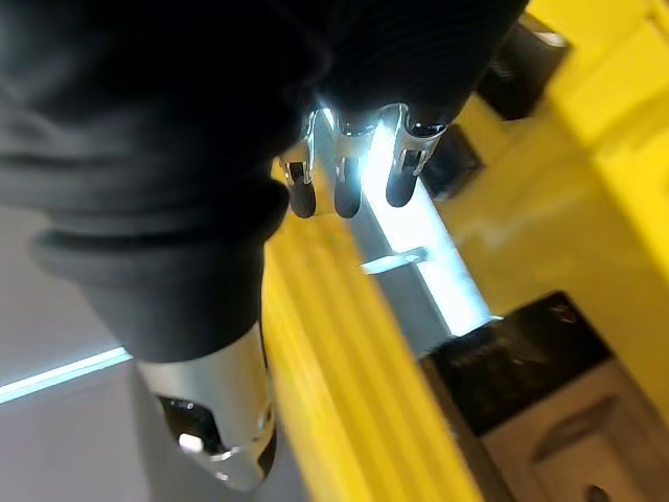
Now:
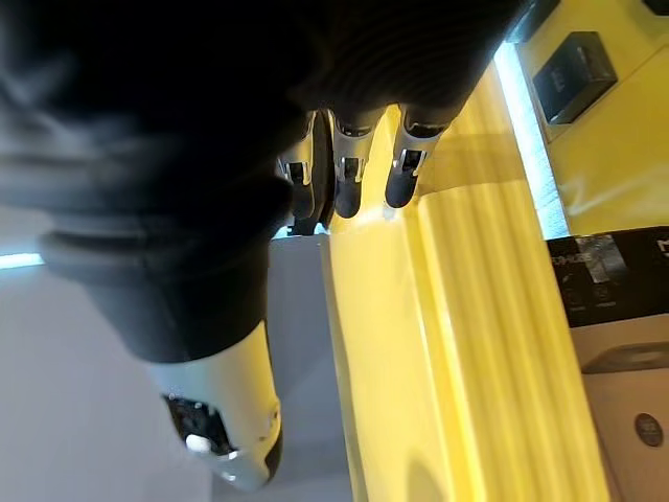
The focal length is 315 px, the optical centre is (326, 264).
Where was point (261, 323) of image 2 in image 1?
on the gripper
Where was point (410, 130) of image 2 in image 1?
on the gripper
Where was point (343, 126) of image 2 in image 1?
on the gripper
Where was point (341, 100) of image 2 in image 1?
on the gripper
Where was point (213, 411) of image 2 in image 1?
on the gripper
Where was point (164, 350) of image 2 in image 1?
on the gripper
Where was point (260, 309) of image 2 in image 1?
on the gripper
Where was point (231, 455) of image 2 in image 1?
on the gripper
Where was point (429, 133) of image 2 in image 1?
on the gripper
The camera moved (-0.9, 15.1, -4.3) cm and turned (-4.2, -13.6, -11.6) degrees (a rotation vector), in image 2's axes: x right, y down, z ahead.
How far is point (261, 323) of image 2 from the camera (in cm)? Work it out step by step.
Same point in image 1: it moves with the camera, so can't triangulate
Depth by eye ≈ 8.9 cm
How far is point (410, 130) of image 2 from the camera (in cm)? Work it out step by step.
Same point in image 1: it moves with the camera, so can't triangulate
Depth by eye ≈ 10.5 cm
